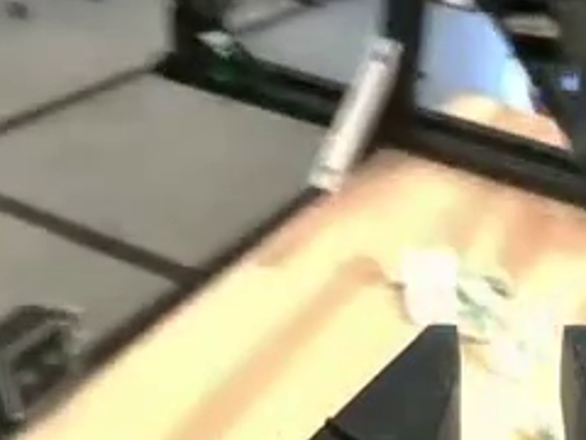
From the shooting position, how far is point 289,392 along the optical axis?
18.90 inches

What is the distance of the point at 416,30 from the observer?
712 mm

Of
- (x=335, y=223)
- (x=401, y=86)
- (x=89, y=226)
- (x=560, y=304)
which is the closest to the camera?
(x=560, y=304)

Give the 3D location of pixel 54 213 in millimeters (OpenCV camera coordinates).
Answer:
(-606, -15, 2250)

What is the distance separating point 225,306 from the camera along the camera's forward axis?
0.552 meters

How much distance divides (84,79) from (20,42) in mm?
444

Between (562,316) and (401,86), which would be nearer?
(562,316)

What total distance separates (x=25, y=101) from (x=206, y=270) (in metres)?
2.461

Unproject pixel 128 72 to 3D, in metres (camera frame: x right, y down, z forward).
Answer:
(-0.598, -0.557, 3.192)

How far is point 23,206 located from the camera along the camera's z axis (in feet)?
7.493

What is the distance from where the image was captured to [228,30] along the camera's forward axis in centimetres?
86.8

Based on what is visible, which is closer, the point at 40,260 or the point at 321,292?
the point at 321,292

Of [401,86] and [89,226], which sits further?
[89,226]

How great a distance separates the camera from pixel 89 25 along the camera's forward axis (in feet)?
11.817

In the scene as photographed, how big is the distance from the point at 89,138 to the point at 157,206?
1.596 feet

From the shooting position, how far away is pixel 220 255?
0.606 meters

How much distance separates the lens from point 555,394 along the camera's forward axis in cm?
48.0

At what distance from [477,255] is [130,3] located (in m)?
3.555

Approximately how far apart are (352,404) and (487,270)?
21.24 inches

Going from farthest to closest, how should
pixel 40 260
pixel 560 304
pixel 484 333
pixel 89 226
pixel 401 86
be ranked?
pixel 89 226, pixel 40 260, pixel 401 86, pixel 560 304, pixel 484 333

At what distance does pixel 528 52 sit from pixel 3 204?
2073 millimetres

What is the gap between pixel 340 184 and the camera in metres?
0.711

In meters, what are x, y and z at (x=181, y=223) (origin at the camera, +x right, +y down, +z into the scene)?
(-0.283, 0.011, 2.240)
